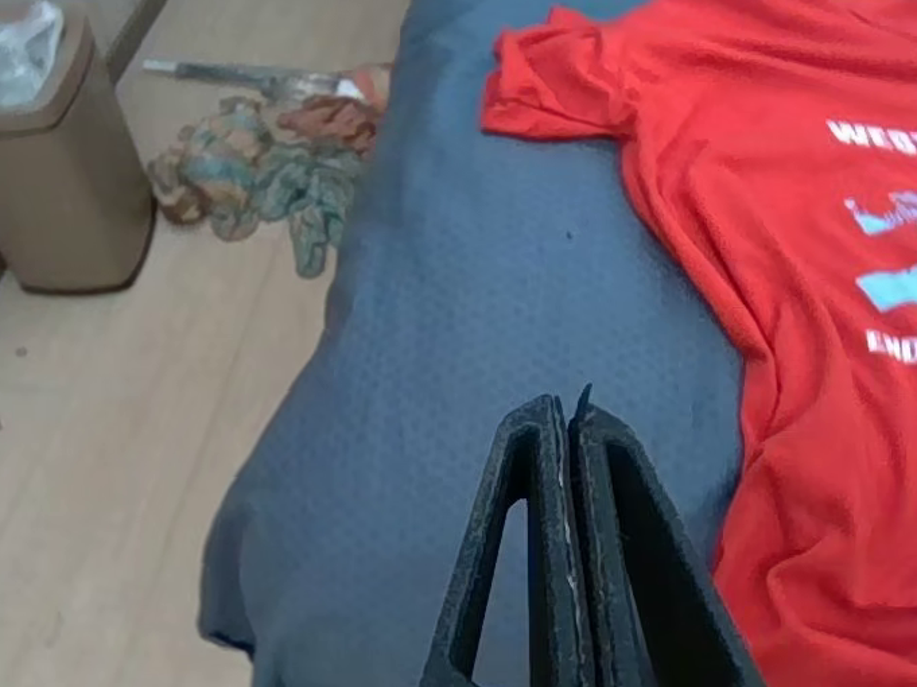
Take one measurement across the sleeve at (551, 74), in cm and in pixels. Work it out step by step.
Real size ≈ 7.2 cm
Opposite edges: (492, 74), (625, 74)
Apparent size = 625 − 492 = 133 px
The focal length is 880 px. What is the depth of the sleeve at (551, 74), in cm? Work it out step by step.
Depth = focal length × real size ÷ apparent size = 880 × 7.2 ÷ 133 = 47.6 cm
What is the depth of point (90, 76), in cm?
101.0
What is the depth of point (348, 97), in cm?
132.6
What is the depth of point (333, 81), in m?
1.355
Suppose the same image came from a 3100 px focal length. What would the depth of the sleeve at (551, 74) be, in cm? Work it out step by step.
Depth = focal length × real size ÷ apparent size = 3100 × 7.2 ÷ 133 = 167.8 cm
